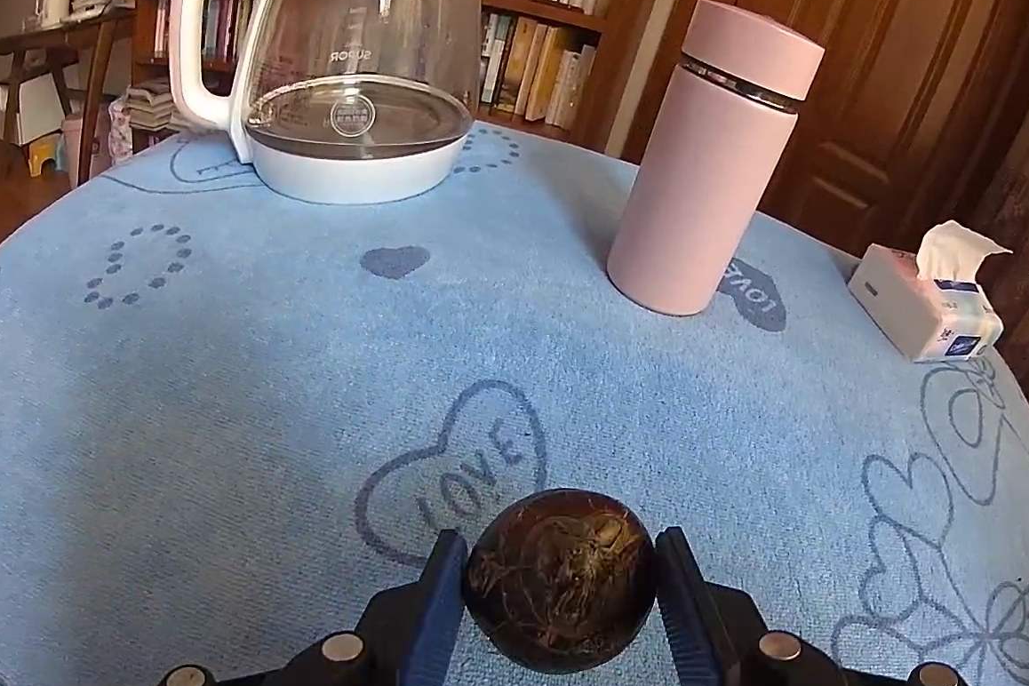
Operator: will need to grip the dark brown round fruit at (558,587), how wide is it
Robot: It's about 3.9 centimeters across.
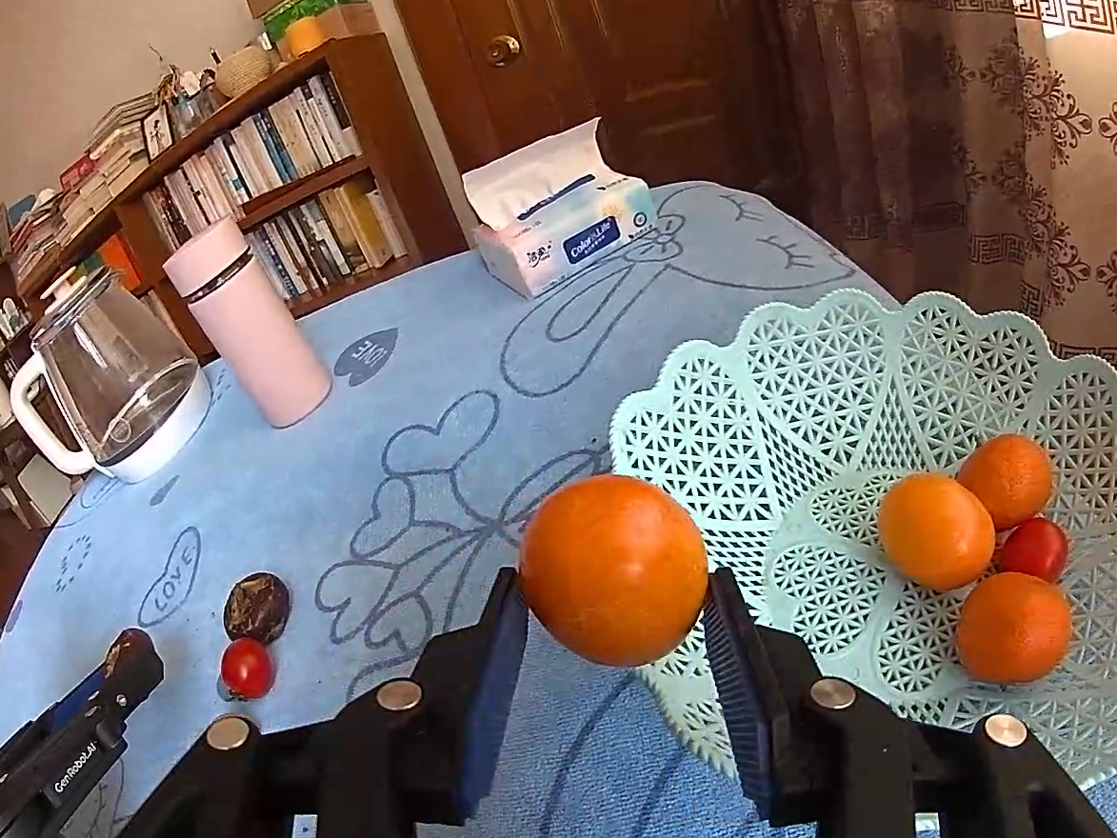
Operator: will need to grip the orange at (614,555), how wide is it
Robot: It's about 3.6 centimeters across.
